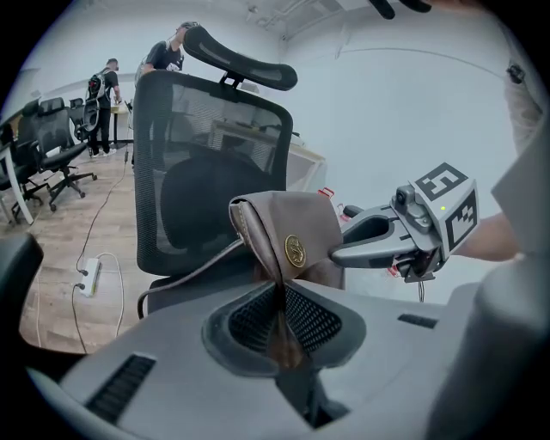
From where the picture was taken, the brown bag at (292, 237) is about 0.124 m away.
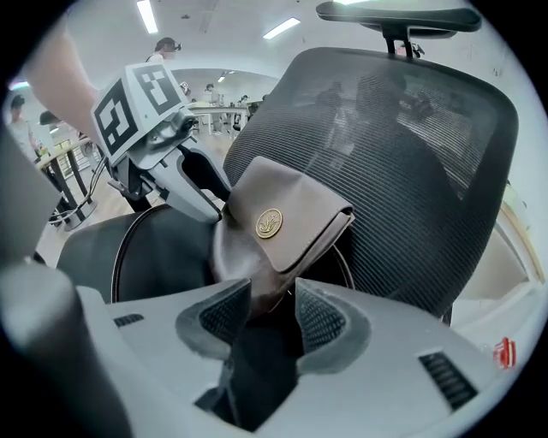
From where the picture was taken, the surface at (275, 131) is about 0.208 m away.
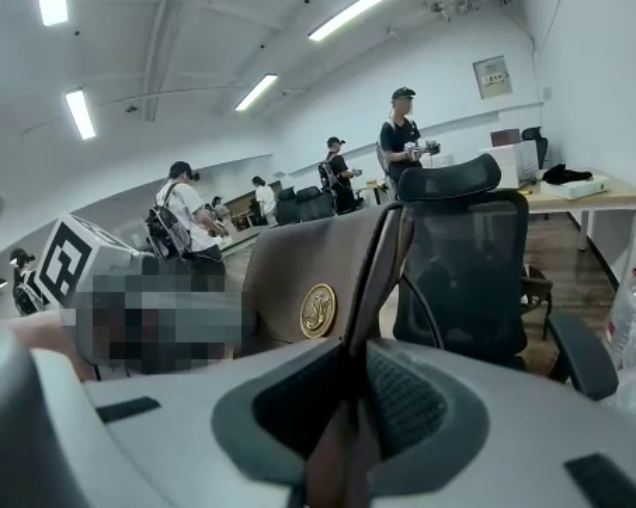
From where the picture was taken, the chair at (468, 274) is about 0.608 m away.
